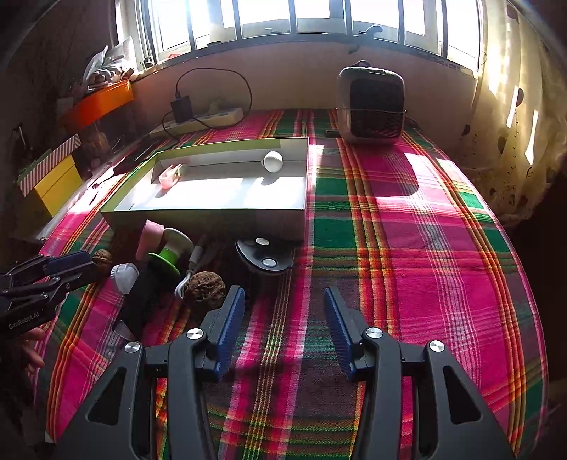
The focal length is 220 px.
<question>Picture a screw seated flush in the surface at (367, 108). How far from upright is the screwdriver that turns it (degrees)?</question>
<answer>83 deg</answer>
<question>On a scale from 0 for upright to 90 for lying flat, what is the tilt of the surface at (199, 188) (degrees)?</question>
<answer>88 deg</answer>
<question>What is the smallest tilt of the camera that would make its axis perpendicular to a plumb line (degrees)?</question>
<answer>45 deg</answer>
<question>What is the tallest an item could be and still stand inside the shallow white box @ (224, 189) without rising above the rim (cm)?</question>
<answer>3.4 centimetres</answer>
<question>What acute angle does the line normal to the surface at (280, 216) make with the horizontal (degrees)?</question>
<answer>0 deg</answer>
